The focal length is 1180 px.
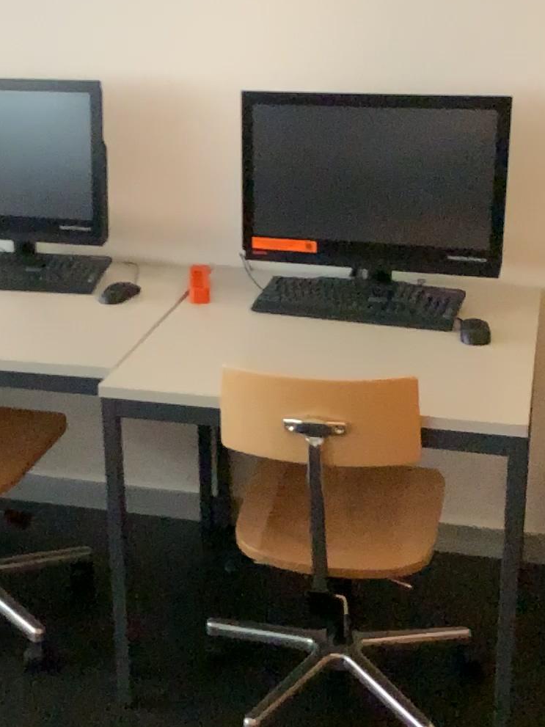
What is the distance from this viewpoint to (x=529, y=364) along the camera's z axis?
2.82m

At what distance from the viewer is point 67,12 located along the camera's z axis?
283 centimetres

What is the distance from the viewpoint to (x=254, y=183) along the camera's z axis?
8.65ft

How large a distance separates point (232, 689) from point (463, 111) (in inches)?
52.2

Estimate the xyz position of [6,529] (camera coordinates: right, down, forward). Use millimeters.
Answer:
(-703, 439, 3119)

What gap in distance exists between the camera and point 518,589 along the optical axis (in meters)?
2.90

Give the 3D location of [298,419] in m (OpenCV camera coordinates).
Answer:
(0.05, 0.10, 2.09)

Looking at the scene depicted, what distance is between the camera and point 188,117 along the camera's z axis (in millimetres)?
2851

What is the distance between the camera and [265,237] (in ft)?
8.72

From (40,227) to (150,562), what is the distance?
2.91 ft

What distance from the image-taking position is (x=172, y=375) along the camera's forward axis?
2.28 m

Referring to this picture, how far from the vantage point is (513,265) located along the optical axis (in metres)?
2.81

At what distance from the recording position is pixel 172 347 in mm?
2427

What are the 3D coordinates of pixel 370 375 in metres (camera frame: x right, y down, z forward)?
(0.18, 0.02, 2.22)
